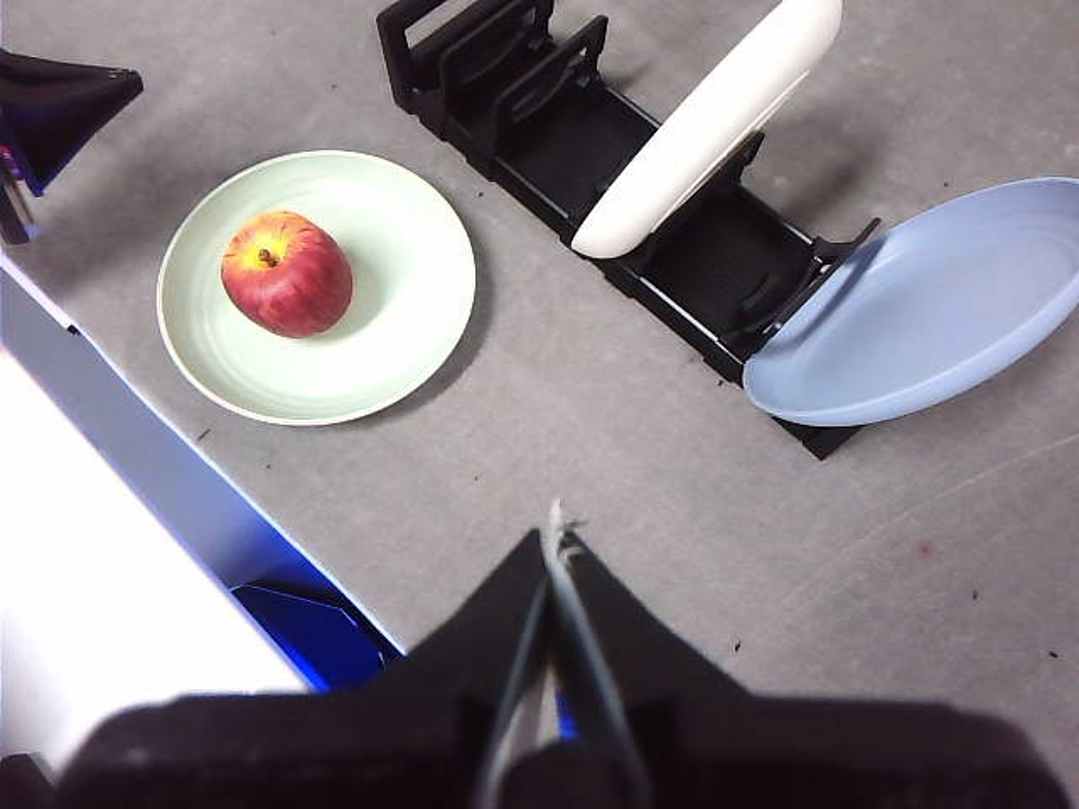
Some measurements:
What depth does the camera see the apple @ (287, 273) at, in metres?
Its depth is about 0.442 m.
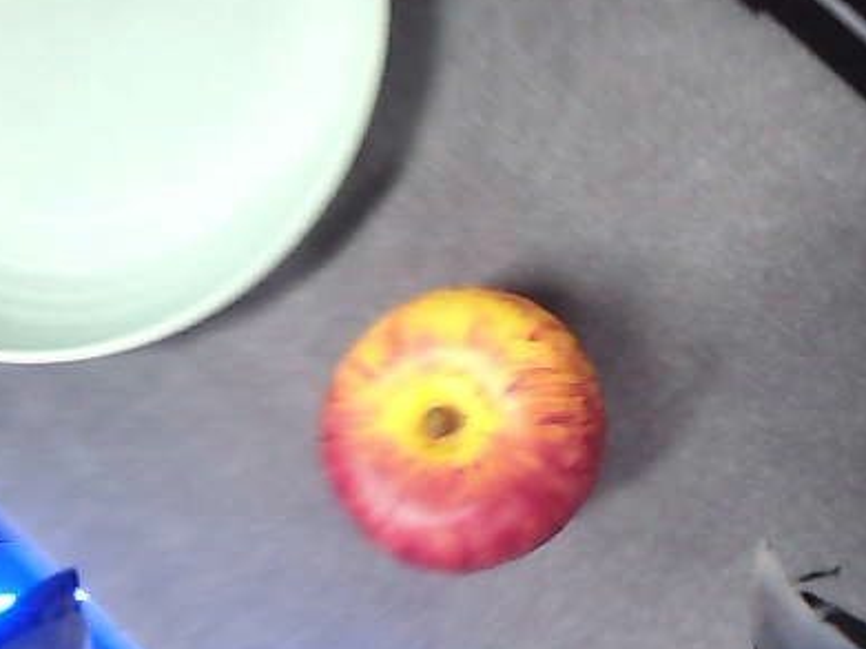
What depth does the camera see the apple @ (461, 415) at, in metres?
Its depth is about 0.238 m.
